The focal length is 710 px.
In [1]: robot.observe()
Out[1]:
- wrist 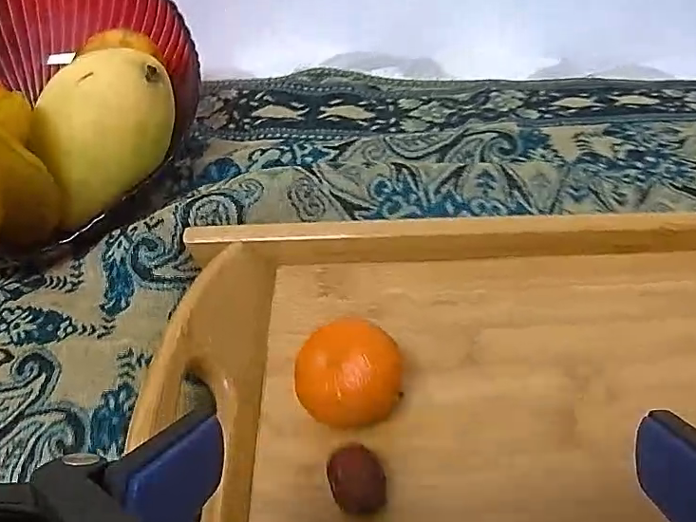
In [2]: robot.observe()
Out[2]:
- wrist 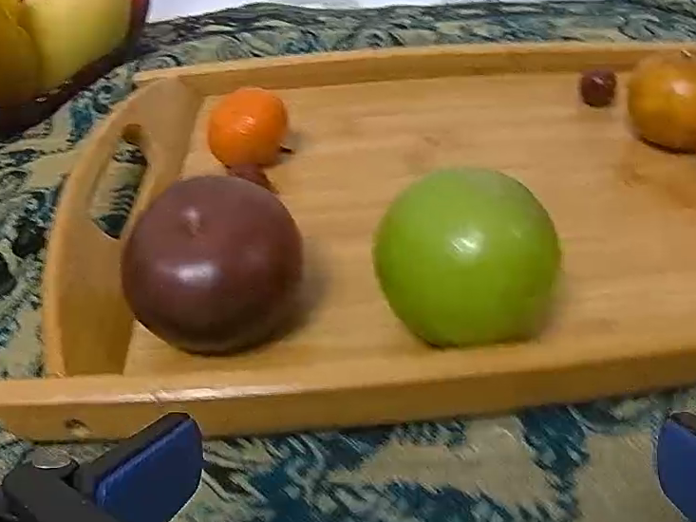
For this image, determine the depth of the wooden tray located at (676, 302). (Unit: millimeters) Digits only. 261
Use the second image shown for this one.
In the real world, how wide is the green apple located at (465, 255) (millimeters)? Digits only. 59
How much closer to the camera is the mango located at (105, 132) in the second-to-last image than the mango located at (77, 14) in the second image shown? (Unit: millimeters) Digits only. 74
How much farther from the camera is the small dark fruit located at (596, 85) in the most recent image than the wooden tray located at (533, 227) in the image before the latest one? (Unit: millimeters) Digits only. 51
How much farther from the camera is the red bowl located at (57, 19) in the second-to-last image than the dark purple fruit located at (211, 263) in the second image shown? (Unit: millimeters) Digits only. 199
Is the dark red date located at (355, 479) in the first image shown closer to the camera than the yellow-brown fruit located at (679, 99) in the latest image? Yes
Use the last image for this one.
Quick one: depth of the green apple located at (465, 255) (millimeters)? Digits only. 209
